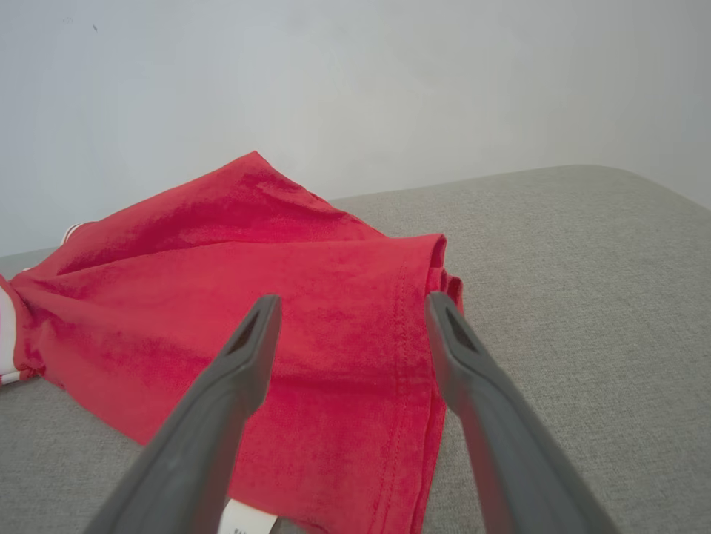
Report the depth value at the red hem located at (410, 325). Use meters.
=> around 0.182 m
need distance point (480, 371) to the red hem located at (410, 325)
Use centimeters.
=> around 10.4 cm
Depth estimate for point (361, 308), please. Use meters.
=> around 0.200 m
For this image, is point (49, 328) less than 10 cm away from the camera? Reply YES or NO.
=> NO
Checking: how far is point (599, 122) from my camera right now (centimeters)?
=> around 55.8 cm
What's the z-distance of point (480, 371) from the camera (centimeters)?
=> around 7.9 cm
